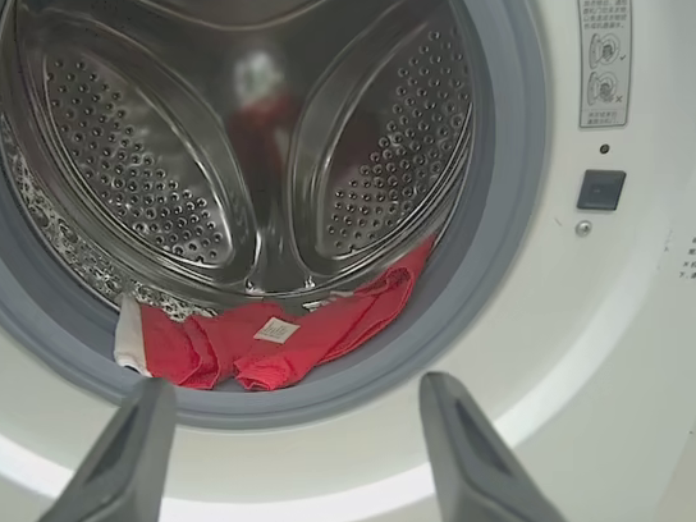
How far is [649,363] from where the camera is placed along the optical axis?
1.209ft

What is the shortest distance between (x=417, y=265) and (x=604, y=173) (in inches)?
4.55

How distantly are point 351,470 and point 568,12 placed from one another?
282mm

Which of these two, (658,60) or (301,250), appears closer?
(658,60)

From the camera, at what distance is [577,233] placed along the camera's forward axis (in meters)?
0.351

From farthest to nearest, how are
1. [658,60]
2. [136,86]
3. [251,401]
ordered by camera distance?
[136,86] > [251,401] > [658,60]

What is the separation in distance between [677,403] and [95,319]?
1.180ft

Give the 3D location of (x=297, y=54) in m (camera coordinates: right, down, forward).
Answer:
(-0.048, -0.189, 0.596)

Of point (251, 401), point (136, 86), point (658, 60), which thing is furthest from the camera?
point (136, 86)

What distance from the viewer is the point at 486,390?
38.3cm

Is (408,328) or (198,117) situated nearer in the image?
(408,328)

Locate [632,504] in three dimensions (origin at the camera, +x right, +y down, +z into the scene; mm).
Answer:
(187, 161, 414)

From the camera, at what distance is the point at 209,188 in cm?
61.8

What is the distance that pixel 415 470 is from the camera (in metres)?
0.398

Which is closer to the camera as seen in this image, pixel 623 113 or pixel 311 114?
pixel 623 113

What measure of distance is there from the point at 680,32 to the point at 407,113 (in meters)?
0.353

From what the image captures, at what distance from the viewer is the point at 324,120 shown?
625 millimetres

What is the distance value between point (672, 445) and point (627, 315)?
0.106 m

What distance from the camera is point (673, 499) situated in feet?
2.614

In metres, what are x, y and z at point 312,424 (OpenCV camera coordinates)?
(-0.022, 0.103, 0.384)

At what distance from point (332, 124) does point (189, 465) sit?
368 millimetres

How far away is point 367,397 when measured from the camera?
0.375 meters

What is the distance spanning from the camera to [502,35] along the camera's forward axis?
0.304m
